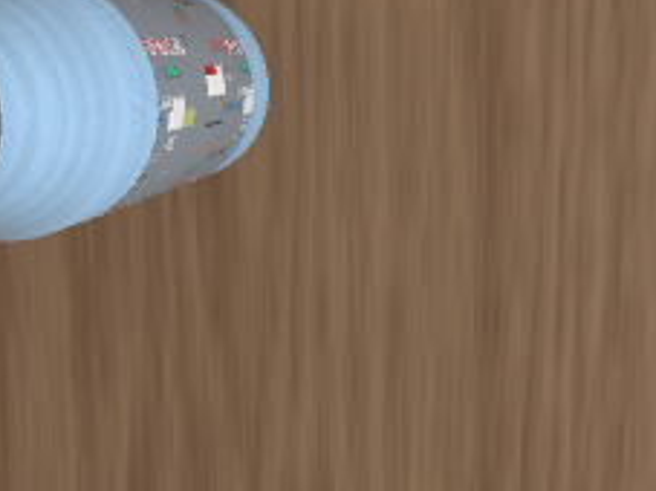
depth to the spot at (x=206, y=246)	30 cm
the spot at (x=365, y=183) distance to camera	29 cm
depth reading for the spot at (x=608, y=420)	29 cm
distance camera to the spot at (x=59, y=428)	32 cm
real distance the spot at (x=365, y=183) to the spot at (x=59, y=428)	11 cm
